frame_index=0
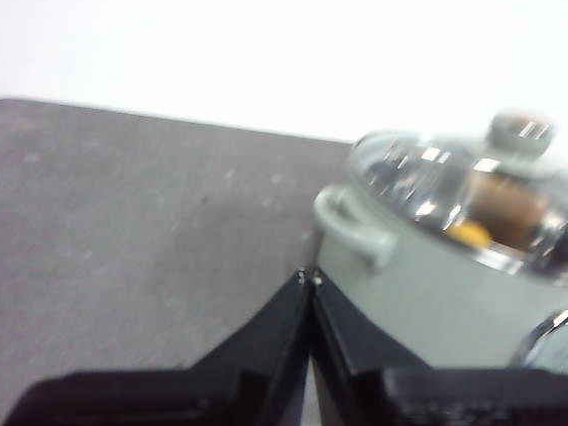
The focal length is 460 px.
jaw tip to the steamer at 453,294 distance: 178 millimeters.
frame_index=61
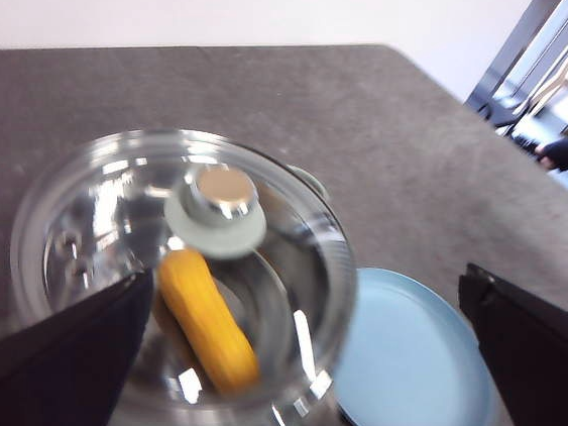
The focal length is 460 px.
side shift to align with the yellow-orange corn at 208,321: Left: 70 millimeters.
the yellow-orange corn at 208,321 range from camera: 320 millimeters.
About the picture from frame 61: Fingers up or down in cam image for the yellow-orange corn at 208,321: Down.
